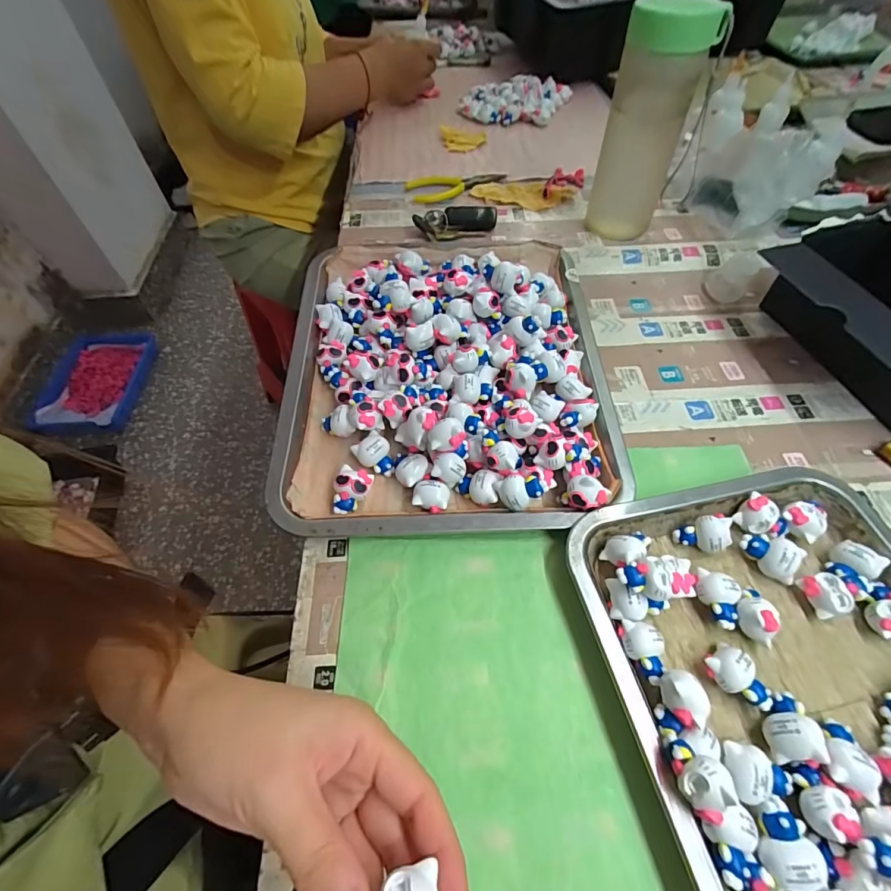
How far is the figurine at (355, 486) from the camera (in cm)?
32.4
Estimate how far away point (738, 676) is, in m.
0.241
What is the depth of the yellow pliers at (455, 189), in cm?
55.0
